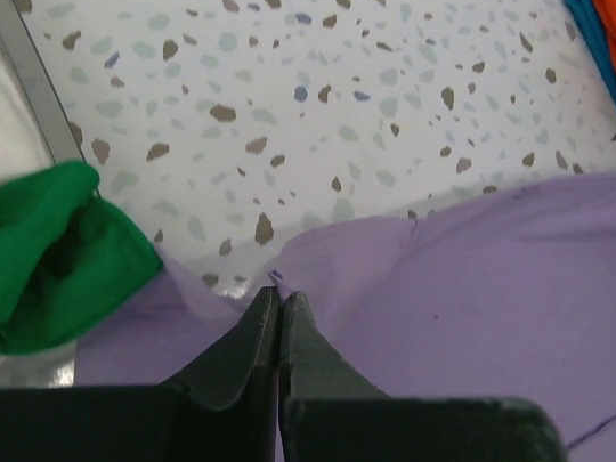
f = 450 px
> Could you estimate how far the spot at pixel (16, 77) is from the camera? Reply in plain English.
The spot at pixel (16, 77) is at a depth of 24.2 centimetres.
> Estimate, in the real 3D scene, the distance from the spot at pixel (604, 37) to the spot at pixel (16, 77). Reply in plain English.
The actual distance between the spot at pixel (604, 37) and the spot at pixel (16, 77) is close to 56.5 centimetres.
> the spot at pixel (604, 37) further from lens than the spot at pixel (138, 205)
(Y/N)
Y.
